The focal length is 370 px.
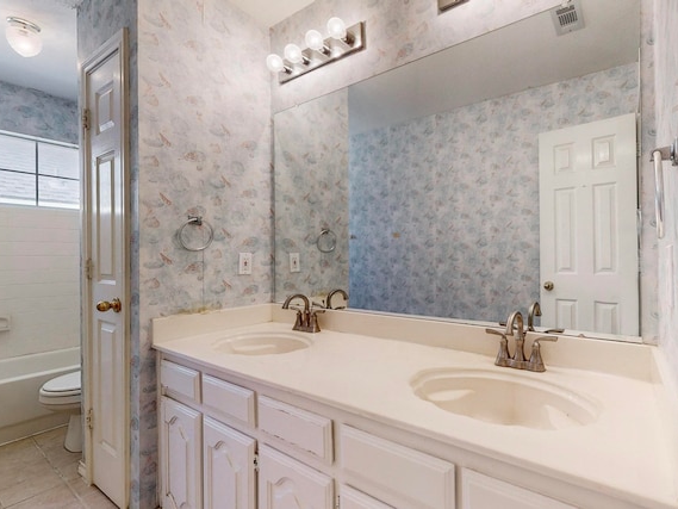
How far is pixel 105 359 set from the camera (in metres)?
1.84

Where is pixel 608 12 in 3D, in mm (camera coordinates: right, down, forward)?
(853, -767, 1152)

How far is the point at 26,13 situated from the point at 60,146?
148 centimetres

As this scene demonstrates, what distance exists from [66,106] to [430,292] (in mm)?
3527

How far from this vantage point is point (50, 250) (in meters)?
3.01

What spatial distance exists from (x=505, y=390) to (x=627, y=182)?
0.73m

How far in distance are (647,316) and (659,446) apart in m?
0.53

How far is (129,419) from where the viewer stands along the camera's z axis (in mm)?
1685

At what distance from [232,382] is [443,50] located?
58.5 inches

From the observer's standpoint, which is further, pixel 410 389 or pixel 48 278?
pixel 48 278

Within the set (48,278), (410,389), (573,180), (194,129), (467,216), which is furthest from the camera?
(48,278)

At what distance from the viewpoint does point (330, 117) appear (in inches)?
74.9

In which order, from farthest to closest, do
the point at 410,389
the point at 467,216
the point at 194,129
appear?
1. the point at 194,129
2. the point at 467,216
3. the point at 410,389

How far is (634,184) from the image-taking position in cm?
110

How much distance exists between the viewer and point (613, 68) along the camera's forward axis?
113 cm

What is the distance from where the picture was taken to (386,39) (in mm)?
1637

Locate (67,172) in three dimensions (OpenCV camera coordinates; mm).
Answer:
(-2397, -727, 3345)

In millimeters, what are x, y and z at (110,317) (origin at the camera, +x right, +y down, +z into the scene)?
(-1081, 298, 1786)

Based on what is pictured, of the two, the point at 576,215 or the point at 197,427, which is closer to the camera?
the point at 576,215

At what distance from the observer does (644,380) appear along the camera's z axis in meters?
1.03

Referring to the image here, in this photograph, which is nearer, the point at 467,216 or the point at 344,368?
the point at 344,368

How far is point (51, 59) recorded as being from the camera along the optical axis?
8.48 feet

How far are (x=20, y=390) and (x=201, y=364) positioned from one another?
6.24ft
